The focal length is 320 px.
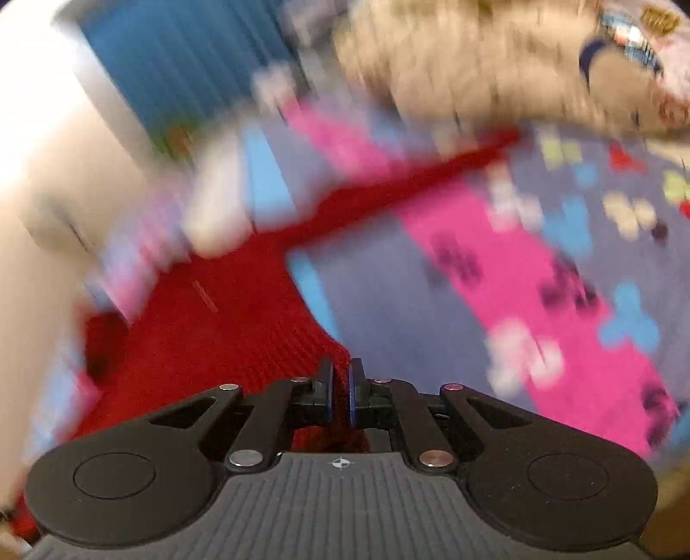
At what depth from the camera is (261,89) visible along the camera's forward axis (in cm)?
189.3

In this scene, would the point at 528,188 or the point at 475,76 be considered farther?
the point at 475,76

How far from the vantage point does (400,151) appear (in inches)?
23.15

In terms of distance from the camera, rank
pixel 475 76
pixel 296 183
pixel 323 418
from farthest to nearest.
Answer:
pixel 296 183 > pixel 475 76 > pixel 323 418

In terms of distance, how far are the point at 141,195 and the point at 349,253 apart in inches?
81.87

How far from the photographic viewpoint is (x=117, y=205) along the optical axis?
1.80 m

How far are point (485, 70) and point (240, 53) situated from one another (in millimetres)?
2352

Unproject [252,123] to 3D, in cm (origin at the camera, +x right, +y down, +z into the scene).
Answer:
(-56.1, -105.6, 182.6)

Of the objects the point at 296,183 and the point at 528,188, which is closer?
the point at 528,188

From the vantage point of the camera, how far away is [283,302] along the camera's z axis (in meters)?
0.38

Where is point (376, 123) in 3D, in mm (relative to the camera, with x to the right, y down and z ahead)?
(95, -434, 770)

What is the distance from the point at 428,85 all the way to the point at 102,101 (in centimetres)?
229.7

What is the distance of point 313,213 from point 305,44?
6.169 ft

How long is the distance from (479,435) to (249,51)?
2.77 metres

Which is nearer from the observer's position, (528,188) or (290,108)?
(528,188)

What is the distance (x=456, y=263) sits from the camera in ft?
1.05

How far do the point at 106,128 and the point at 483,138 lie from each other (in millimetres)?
2207

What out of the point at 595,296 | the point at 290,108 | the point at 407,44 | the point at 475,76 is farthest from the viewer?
the point at 290,108

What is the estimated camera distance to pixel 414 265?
0.34m

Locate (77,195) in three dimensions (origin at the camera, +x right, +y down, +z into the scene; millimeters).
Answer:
(-1826, -650, 1619)

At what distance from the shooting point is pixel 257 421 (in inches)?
2.77

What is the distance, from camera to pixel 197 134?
1940 millimetres

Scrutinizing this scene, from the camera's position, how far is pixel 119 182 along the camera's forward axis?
173.8 centimetres
